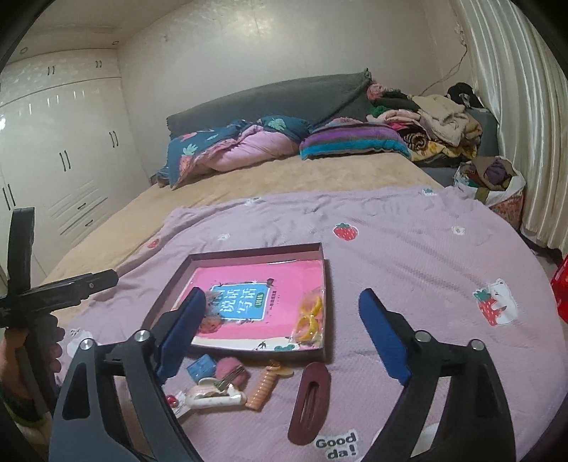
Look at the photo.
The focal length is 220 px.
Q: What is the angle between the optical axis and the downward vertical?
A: 60°.
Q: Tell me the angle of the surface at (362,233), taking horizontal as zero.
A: 0°.
